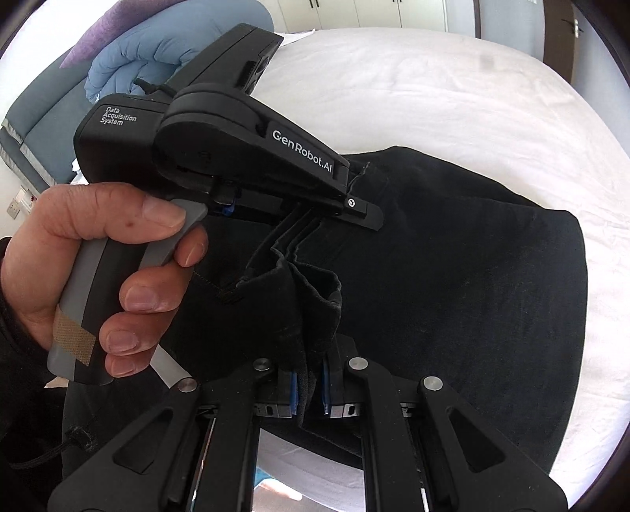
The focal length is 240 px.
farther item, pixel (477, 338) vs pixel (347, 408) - Pixel (477, 338).
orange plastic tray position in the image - Not in frame.
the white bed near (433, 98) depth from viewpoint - 0.337 meters.
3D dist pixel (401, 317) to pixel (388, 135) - 0.255 meters.
